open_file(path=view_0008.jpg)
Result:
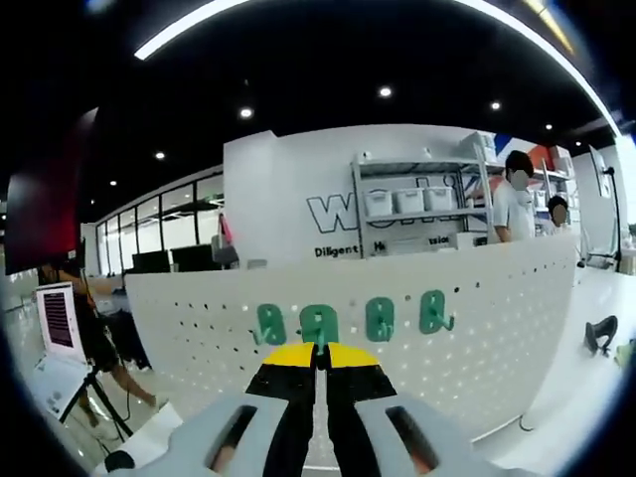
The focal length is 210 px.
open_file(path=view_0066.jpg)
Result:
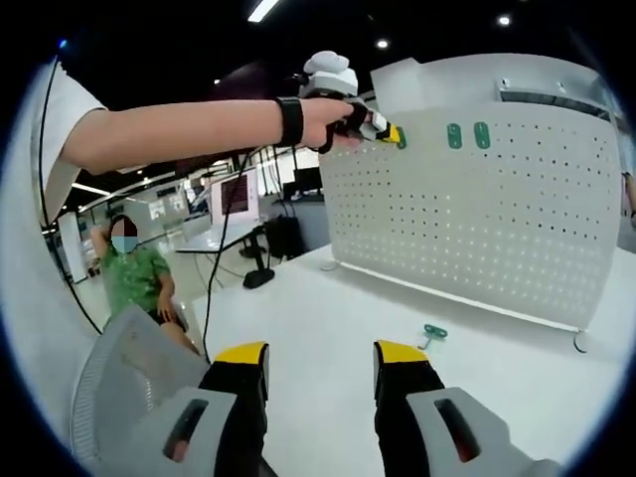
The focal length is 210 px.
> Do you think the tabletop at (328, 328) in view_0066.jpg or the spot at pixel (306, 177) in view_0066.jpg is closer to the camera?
the tabletop at (328, 328) in view_0066.jpg
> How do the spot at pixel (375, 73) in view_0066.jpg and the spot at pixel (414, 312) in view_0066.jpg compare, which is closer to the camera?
the spot at pixel (414, 312) in view_0066.jpg
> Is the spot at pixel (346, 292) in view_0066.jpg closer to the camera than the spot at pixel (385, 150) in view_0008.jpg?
yes
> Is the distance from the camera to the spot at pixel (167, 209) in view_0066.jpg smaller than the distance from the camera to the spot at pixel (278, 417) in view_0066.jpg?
no
